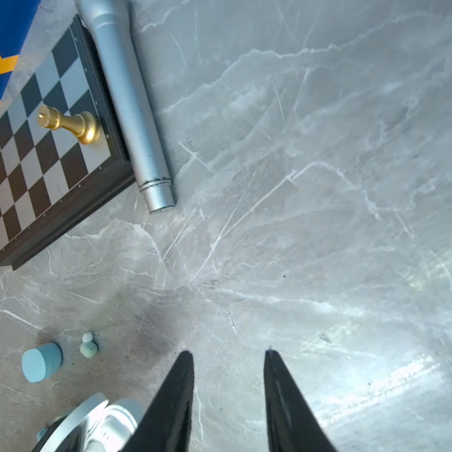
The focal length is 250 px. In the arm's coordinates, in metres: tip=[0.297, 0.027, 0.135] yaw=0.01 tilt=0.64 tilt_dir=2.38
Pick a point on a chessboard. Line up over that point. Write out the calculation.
Chessboard: at (39, 179)
Where the gripper would land: (297, 280)
Gap right in the image ≈ -0.287 m
Gap up in the image ≈ 0.087 m
Image right, in the arm's axes = (cos(yaw), sin(yaw)) = (cos(0.01), sin(0.01)) = (1.000, 0.010)
Image up, in the arm's axes = (-sin(yaw), cos(yaw)) = (-0.010, 1.000)
Move = gap right × image right + gap up × image up = -0.287 × (1.000, 0.010) + 0.087 × (-0.010, 1.000) = (-0.288, 0.084) m
New position = tip + move = (0.297, 0.027) + (-0.288, 0.084) = (0.009, 0.111) m
Distance to move = √((-0.288)² + 0.084²) = 0.300 m
Lined up already (within 0.02 m)? 0.300 ≥ 0.02, so no
